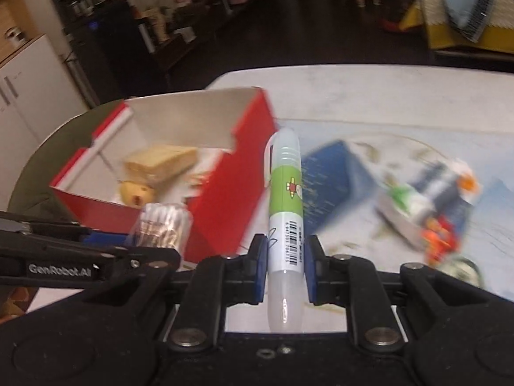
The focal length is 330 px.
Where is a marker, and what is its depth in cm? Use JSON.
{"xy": [282, 155], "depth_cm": 18.8}
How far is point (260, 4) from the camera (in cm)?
389.8
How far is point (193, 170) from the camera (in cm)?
50.9
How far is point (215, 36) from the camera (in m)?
3.156
